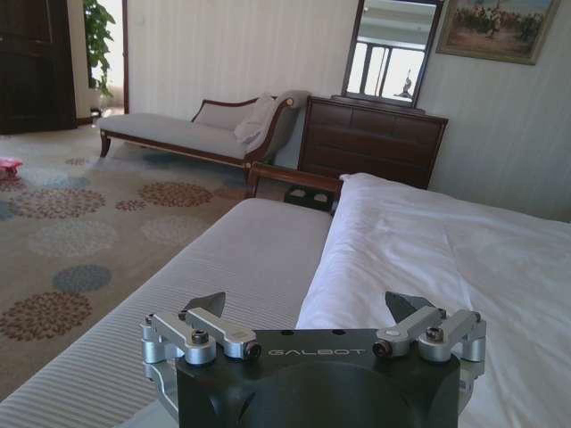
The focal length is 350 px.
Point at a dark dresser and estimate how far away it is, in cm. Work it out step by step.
Position in the image: (389, 143)
Edge pixels: (303, 132), (437, 151)
Size in the image = √((437 − 303)² + (151 − 132)²) = 135 px
Physical size ≈ 113.6 cm
Depth = focal length × physical size ÷ size in the image = 350 × 113.6 ÷ 135 = 294.5 cm
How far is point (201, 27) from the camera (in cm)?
349.9
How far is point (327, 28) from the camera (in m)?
3.228
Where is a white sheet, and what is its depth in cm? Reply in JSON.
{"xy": [401, 238], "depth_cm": 105.0}
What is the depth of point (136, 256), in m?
1.883
